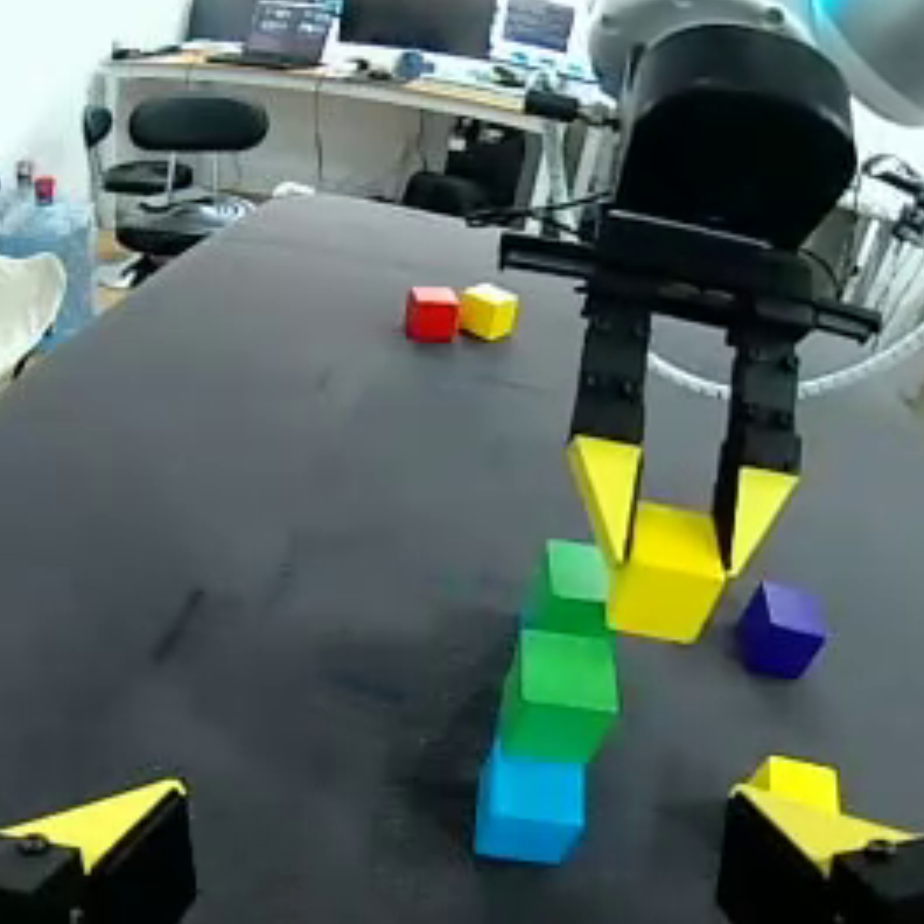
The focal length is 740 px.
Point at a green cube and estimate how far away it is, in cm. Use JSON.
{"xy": [565, 701], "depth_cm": 21.5}
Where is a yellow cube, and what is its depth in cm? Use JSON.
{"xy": [484, 309], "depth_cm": 52.7}
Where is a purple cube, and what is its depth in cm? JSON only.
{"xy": [782, 624], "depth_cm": 30.5}
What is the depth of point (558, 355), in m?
0.542
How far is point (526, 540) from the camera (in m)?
0.368
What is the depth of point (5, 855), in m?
0.067
